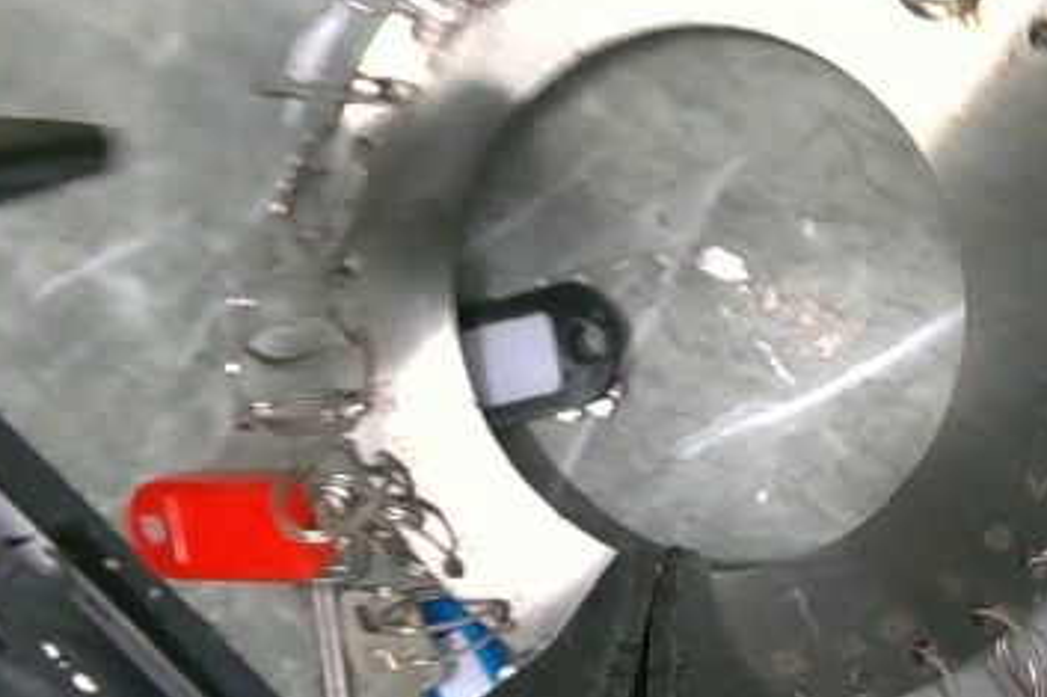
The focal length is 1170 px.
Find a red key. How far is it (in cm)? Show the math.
Pixel: (197, 523)
Opposite edges: (232, 473), (232, 579)
Size in the image = 579 − 473 = 106 px
Actual size ≈ 2.1 cm
Depth = focal length × actual size / size in the image = 1170 × 2.1 / 106 = 23.2 cm
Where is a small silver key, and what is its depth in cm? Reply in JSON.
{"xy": [336, 680], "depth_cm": 23.6}
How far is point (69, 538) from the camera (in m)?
0.275
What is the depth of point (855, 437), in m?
0.184
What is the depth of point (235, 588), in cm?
24.4
